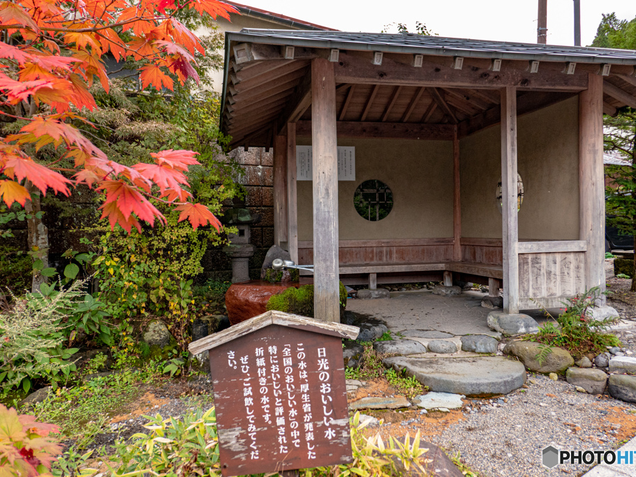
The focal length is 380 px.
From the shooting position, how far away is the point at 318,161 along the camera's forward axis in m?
4.43

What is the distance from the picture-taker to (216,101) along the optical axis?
787 centimetres

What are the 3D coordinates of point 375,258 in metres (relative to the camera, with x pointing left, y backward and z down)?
(-1.22, -8.27, 0.42)

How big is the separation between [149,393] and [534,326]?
481 cm

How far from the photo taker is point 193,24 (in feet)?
22.3

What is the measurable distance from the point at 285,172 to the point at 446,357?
4.45 m

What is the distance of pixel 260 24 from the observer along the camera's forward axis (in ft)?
35.4

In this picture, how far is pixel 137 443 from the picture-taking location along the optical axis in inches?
95.0

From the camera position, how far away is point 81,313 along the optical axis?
15.0 feet

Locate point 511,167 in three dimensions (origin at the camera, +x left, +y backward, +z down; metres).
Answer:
(-2.63, -5.31, -0.97)

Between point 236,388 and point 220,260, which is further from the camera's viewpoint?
point 220,260

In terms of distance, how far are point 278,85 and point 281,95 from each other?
2.05ft

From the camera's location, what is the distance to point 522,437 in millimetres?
3104

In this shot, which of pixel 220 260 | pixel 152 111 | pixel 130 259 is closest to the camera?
pixel 130 259

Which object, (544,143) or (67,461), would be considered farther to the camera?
(544,143)

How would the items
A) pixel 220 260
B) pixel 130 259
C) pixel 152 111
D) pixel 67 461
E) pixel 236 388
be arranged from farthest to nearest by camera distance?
1. pixel 220 260
2. pixel 152 111
3. pixel 130 259
4. pixel 67 461
5. pixel 236 388

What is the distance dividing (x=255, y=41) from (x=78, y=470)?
3.83 metres

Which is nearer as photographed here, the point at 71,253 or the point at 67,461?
the point at 67,461

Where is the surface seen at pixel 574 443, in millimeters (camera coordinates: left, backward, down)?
(-1964, -3004, 1571)

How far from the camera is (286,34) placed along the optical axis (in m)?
4.15

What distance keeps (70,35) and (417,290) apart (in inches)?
295

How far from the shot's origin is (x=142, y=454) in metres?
2.30

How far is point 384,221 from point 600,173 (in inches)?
150
